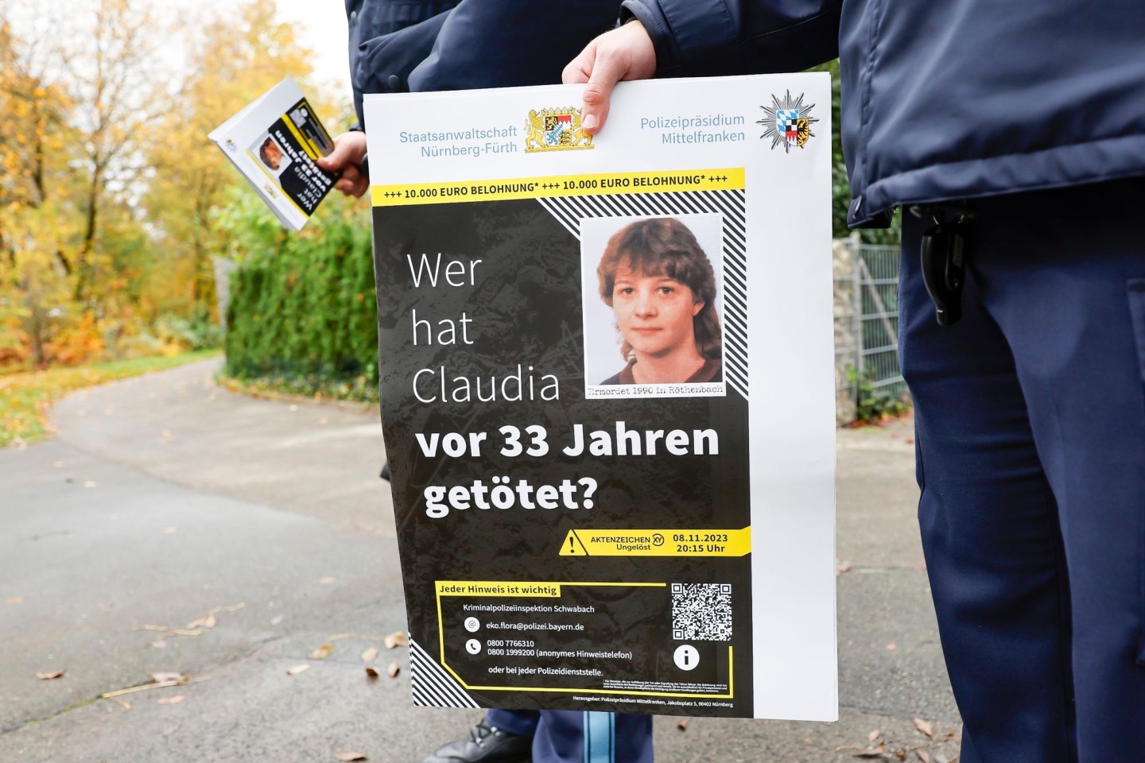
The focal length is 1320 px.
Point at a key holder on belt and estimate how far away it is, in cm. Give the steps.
Position in the image: (945, 261)
Endpoints: (942, 206), (947, 325)
Apparent size = √((947 - 942)² + (325 - 206)²) = 119 px
Actual size ≈ 9.8 cm
Distance = focal length · actual size / apparent size = 1320 · 9.8 / 119 = 108.7 cm
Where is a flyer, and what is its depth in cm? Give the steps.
Position in the image: (613, 395)
Endpoints: (576, 88), (635, 710)
Apparent size = √((635 - 576)² + (710 - 88)²) = 625 px
Actual size ≈ 58.1 cm
Distance = focal length · actual size / apparent size = 1320 · 58.1 / 625 = 122.7 cm
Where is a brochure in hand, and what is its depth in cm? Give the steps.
Position in the image: (280, 152)
Endpoints: (259, 96), (307, 220)
Apparent size = √((307 - 259)² + (220 - 96)²) = 133 px
Actual size ≈ 15.7 cm
Distance = focal length · actual size / apparent size = 1320 · 15.7 / 133 = 155.8 cm
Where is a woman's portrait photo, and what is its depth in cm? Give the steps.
Position in the image: (652, 306)
Endpoints: (652, 218), (654, 393)
Apparent size = √((654 - 652)² + (393 - 218)²) = 175 px
Actual size ≈ 15.9 cm
Distance = focal length · actual size / apparent size = 1320 · 15.9 / 175 = 119.9 cm
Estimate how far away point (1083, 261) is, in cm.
99.8
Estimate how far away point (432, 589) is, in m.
1.29
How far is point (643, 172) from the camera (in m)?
1.19
